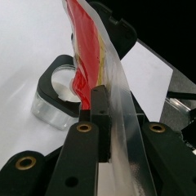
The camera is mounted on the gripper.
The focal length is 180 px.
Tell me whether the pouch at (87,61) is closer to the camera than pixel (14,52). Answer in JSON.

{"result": true}

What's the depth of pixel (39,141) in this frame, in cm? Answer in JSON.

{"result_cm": 25.8}

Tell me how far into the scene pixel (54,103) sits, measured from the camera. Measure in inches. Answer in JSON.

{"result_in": 8.4}

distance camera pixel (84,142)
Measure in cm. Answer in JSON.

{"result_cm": 6.7}

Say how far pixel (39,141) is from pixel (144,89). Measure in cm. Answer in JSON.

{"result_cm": 25.4}

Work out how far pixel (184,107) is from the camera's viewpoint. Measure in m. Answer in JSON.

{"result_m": 1.422}

